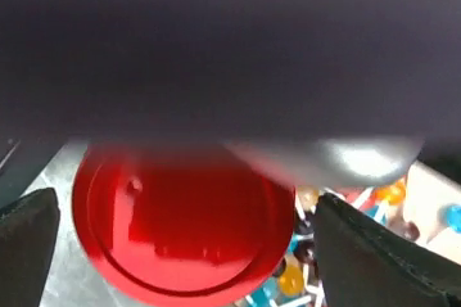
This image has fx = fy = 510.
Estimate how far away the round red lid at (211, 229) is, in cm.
14.4
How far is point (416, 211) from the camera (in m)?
0.262
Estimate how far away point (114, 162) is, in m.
0.142
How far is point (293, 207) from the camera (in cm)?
14.0
